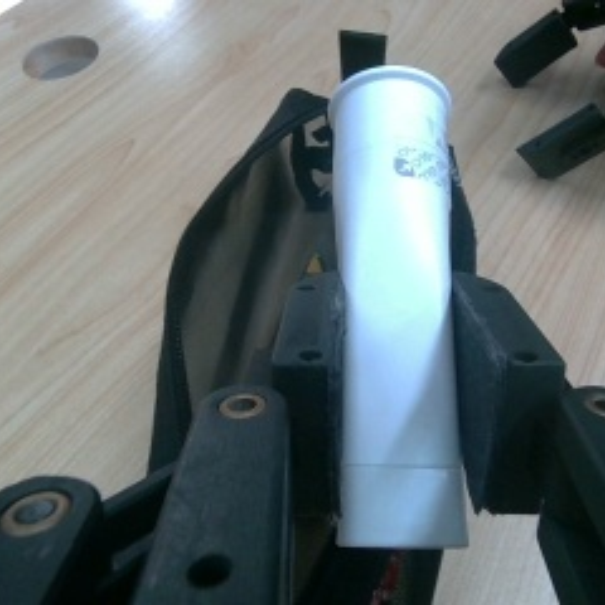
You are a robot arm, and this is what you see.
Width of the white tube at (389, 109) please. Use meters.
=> roughly 0.019 meters
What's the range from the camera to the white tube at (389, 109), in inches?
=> The white tube at (389, 109) sits about 4.6 inches away.
